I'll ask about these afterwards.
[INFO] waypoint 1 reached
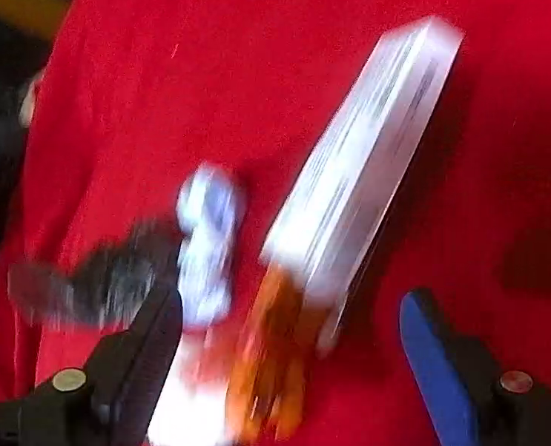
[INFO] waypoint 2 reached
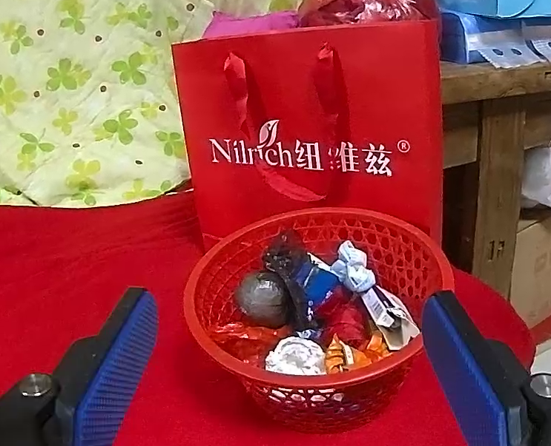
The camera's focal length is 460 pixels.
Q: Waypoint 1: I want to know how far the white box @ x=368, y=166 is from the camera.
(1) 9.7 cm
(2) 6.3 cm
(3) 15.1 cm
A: 3
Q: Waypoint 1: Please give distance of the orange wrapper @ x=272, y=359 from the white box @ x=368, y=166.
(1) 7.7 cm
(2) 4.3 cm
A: 1
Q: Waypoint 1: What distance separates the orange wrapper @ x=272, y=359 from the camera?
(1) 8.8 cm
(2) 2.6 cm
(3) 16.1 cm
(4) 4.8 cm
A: 3
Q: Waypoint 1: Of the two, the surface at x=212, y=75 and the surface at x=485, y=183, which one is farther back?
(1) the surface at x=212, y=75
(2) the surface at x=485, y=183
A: 1
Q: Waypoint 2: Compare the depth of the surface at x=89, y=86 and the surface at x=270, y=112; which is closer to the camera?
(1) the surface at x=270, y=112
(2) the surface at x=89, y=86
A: 1
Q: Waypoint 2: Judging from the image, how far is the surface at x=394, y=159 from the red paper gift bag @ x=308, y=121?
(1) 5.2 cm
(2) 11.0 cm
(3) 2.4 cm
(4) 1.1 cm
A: 2
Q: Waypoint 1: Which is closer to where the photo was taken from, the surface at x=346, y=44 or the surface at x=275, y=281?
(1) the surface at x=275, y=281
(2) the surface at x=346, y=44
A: 1
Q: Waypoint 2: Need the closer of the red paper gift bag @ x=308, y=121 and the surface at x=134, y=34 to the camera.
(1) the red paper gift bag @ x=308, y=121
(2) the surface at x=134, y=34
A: 1
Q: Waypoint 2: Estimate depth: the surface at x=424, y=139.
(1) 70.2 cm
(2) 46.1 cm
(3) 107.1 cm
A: 2
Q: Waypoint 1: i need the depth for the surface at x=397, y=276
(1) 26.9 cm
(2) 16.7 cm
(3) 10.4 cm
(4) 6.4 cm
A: 2
